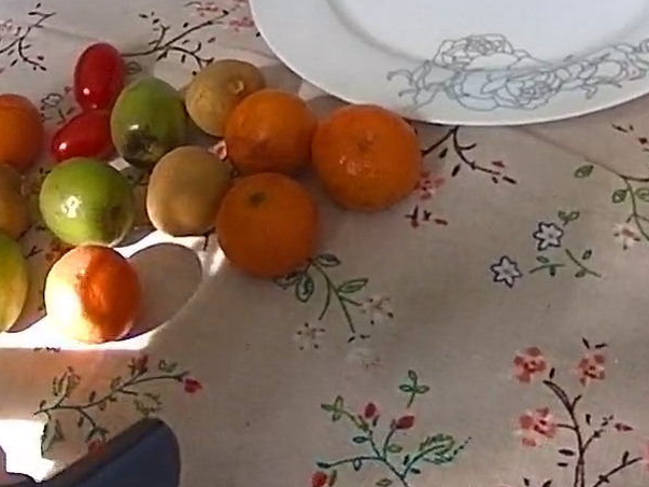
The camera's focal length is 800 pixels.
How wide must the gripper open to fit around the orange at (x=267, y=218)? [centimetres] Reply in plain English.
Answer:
The width across the orange at (x=267, y=218) works out to 3.0 centimetres.
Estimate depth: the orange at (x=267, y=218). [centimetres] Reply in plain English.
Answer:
The orange at (x=267, y=218) has a depth from the camera of 22.8 centimetres.
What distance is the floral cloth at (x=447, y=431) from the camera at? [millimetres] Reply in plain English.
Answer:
In this image, the depth of the floral cloth at (x=447, y=431) is roughly 215 millimetres.
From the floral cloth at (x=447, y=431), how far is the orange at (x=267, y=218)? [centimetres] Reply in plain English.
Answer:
A straight line from the floral cloth at (x=447, y=431) to the orange at (x=267, y=218) would be 7.9 centimetres long.
